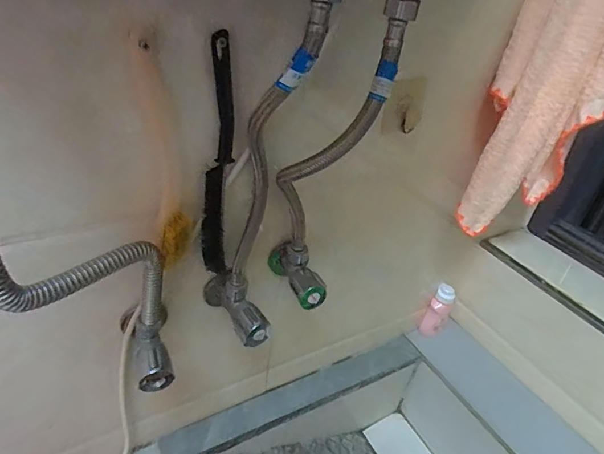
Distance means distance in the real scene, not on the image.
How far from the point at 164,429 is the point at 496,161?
1.796 feet

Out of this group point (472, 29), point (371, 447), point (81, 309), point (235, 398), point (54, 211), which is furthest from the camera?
point (371, 447)

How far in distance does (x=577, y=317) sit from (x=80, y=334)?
65.7 cm

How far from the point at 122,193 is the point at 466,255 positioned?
584 mm

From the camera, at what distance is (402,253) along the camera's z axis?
2.091 ft

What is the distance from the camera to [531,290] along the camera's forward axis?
671 mm

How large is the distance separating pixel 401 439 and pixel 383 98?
74.7 cm

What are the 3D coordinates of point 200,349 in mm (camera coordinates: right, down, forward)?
(-119, 143, 491)

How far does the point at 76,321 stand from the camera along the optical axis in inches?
15.35

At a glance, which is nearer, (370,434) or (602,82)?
(602,82)

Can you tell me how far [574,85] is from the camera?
47.3cm

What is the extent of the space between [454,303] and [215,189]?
57.1 cm

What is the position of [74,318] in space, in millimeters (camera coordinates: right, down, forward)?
(-208, 83, 383)

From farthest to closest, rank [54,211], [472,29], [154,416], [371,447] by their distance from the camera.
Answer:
[371,447] → [154,416] → [472,29] → [54,211]

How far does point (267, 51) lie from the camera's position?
0.343 meters

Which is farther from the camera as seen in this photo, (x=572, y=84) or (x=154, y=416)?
(x=154, y=416)

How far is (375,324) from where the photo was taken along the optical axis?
713 mm

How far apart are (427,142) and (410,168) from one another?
37 mm

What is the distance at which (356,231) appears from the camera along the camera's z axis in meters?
0.545

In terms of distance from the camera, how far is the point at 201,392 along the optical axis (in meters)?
0.557

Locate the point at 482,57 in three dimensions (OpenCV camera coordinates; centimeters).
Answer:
(20.8, -19.5, 48.4)

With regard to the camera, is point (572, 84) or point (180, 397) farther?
point (180, 397)

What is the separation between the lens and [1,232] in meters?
0.309
